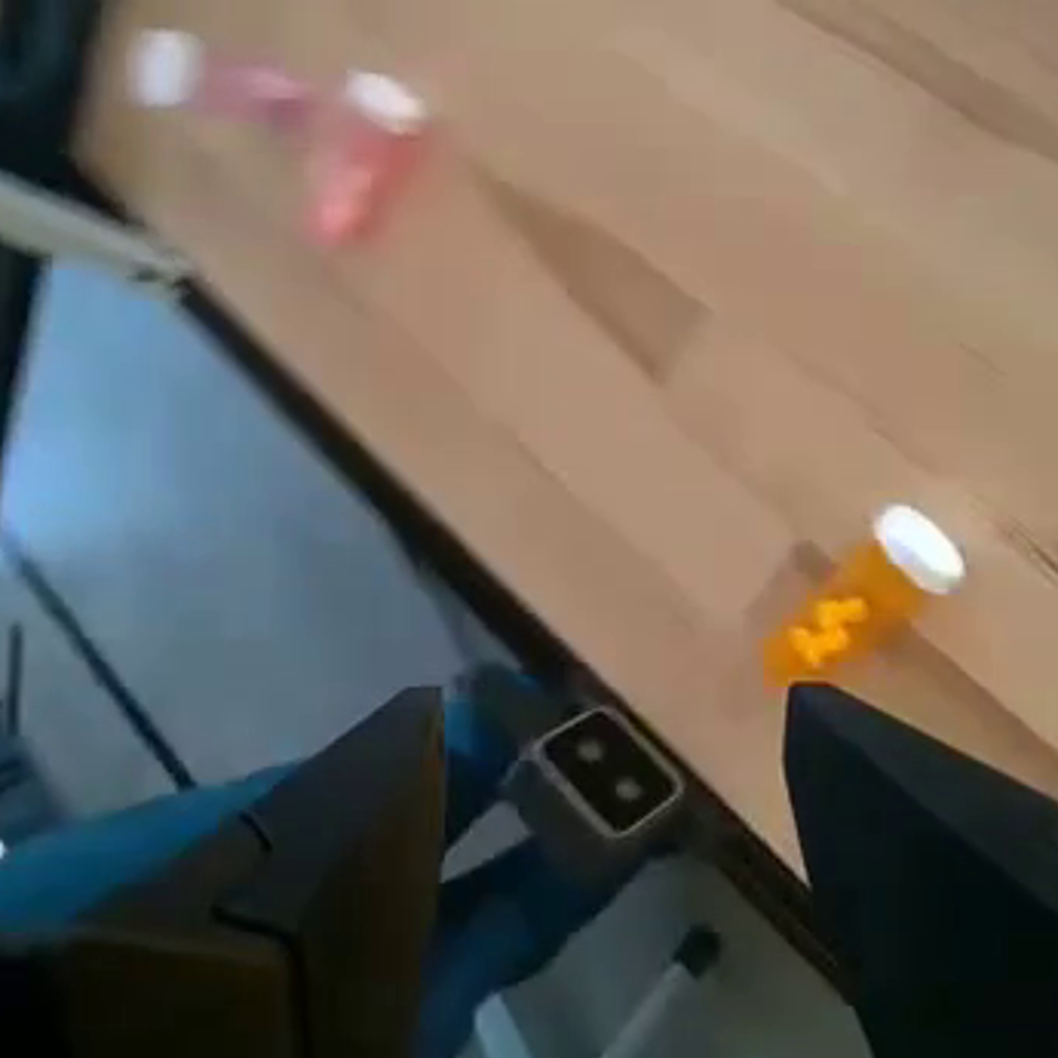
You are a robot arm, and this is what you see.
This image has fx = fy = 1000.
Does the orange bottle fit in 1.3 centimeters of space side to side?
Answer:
No.
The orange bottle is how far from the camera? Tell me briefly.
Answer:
29.2 centimeters, roughly.
